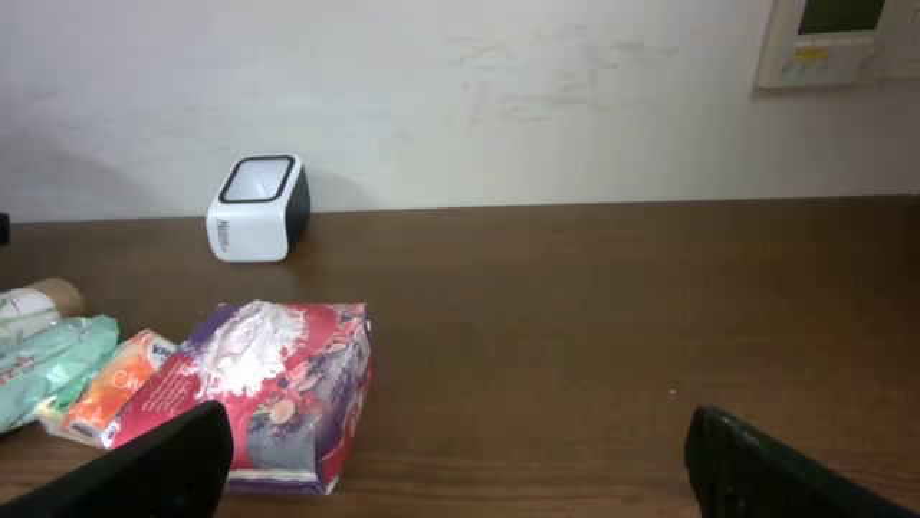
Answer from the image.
Q1. How much further along its pointing direction must the tool tip go to reach the level of the teal pack at (x=65, y=351)?
1: 9 cm 2: 45 cm 3: 21 cm
A1. 3

Q2. what's the side-to-side gap from the fingers to the teal pack at (x=65, y=351)
1: 29 cm left 2: 29 cm right
A2. 1

Q3. Quick check: fingertips to the orange pack at (x=145, y=351), along the approach axis, how far?
1: 36 cm 2: 72 cm 3: 9 cm 4: 18 cm
A3. 4

Q4. Sideways distance, fingertips to the orange pack at (x=145, y=351)?
1: 21 cm left 2: 21 cm right
A4. 1

